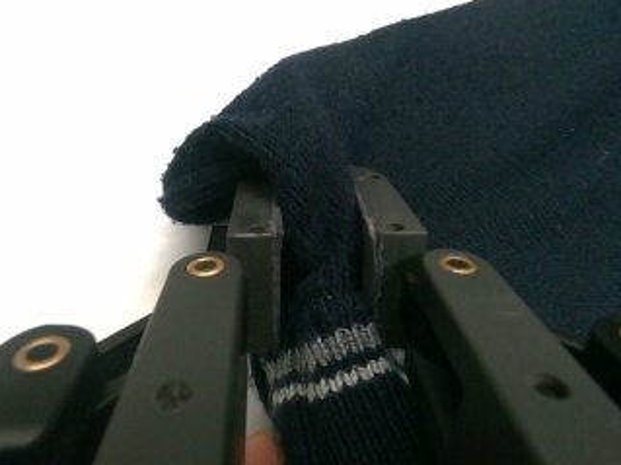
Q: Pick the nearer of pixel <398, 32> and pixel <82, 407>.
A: pixel <82, 407>
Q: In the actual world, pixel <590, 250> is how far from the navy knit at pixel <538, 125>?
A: 5.1 centimeters
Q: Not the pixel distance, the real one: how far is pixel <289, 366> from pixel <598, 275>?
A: 11.5 centimeters
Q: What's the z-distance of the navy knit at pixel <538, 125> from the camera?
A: 16.6 centimeters
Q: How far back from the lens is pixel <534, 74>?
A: 17.4 centimeters
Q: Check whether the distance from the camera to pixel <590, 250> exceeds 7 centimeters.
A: yep
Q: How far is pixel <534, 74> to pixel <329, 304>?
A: 14.6 centimeters
